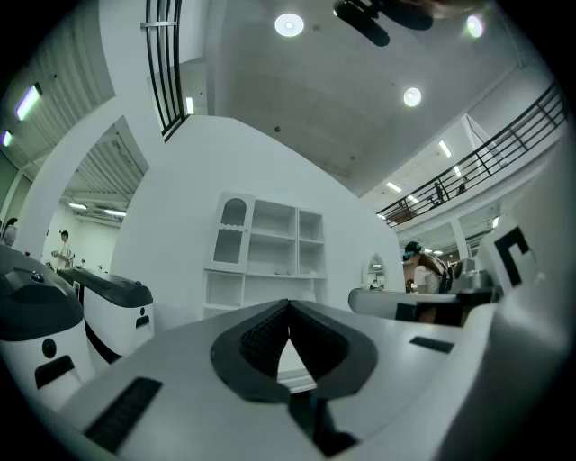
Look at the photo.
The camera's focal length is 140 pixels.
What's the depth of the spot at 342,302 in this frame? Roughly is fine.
1.3 m

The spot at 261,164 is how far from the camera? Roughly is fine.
1.7 m

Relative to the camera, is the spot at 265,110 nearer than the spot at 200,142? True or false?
false

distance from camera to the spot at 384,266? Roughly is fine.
1.7 m

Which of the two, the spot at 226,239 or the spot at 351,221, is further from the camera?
the spot at 351,221

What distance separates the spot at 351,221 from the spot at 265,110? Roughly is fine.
3.5 m

